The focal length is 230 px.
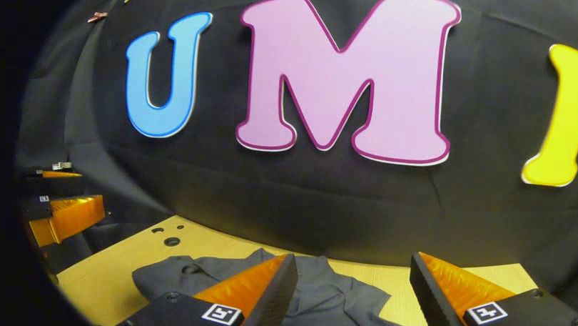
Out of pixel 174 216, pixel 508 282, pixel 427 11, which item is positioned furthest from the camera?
pixel 174 216

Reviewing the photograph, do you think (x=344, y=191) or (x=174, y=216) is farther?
(x=174, y=216)

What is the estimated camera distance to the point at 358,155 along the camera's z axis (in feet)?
1.119

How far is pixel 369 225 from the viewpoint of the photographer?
0.406 m

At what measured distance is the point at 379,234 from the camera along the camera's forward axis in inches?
16.09

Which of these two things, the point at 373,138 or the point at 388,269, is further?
the point at 388,269

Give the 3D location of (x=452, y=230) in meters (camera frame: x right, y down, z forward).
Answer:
(0.307, 0.155, 0.341)

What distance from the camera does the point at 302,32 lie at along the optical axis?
0.305 meters

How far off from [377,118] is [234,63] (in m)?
0.271

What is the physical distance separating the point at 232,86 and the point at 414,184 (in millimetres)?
367

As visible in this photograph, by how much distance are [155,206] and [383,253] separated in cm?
77.8

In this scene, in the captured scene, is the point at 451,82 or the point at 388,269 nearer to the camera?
the point at 451,82

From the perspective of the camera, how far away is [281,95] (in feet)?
1.146

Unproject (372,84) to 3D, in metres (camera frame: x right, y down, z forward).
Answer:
(0.114, -0.129, 0.292)

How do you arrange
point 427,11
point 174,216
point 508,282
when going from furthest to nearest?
point 174,216 → point 508,282 → point 427,11

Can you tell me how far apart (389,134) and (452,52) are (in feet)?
0.581

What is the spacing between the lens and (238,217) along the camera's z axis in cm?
54.8

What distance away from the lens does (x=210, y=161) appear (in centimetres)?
47.5

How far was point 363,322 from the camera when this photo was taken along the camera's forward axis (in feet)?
0.930

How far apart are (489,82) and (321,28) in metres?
0.279

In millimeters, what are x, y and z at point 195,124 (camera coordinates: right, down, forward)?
(-199, -86, 447)

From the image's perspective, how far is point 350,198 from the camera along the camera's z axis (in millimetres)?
386

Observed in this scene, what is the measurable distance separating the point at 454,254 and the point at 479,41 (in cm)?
48.5
